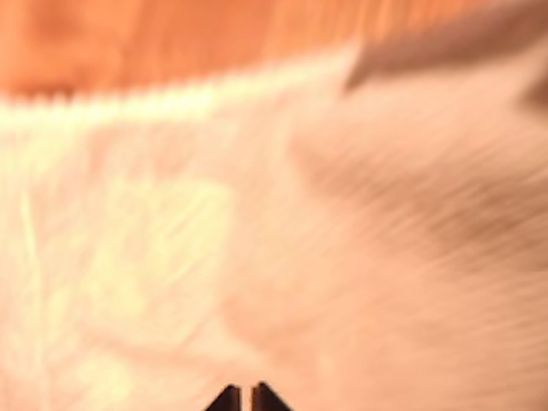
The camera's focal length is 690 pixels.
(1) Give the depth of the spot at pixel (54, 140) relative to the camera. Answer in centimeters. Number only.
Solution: 23.0
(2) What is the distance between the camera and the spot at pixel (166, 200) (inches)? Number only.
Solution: 9.0
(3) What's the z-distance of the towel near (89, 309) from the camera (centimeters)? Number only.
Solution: 21.5
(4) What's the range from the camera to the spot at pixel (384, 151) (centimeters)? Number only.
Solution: 22.5
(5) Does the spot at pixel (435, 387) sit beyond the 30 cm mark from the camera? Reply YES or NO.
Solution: NO
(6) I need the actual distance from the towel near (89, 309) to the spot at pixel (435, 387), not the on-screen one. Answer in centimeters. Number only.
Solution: 10.9
